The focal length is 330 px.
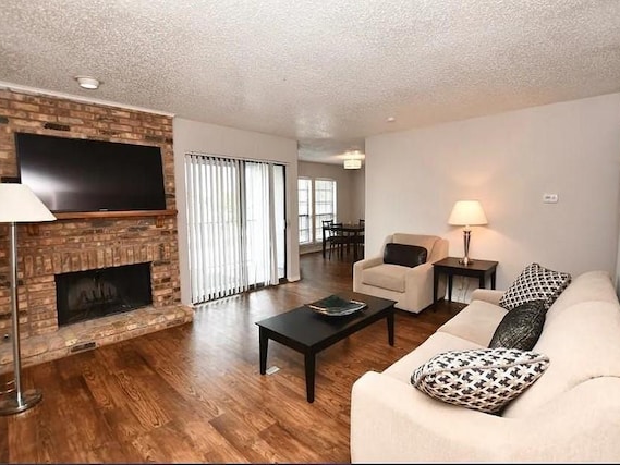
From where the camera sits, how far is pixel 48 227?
3032 millimetres

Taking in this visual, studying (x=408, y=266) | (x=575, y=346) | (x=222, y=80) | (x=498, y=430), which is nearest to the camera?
(x=498, y=430)

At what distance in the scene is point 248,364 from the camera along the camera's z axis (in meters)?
2.69

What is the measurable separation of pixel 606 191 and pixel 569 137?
64 centimetres

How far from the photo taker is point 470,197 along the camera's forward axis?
4.08 metres

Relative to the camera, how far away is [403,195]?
468 centimetres

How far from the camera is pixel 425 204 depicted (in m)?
4.47

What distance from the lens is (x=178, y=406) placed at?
82.9 inches

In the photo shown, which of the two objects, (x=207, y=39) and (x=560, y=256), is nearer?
(x=207, y=39)

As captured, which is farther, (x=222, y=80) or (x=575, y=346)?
(x=222, y=80)

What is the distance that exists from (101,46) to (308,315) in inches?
92.7

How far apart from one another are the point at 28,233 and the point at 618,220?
212 inches

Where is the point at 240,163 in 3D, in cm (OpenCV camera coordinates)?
(-98, -97, 464)

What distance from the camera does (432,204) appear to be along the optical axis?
14.5ft

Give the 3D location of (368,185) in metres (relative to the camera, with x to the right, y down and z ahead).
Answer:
(0.91, -0.72, 5.07)

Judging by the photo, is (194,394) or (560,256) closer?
(194,394)

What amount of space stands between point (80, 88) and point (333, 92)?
2.23 meters

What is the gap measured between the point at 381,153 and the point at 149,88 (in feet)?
10.4

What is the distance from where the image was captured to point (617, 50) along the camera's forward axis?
219 centimetres

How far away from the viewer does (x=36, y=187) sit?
9.49 feet

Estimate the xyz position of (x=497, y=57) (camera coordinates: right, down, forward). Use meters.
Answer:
(1.31, -1.22, 2.28)

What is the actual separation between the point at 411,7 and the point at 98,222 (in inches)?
130

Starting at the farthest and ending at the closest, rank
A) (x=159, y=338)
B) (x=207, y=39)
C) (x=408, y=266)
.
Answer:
(x=408, y=266) > (x=159, y=338) > (x=207, y=39)
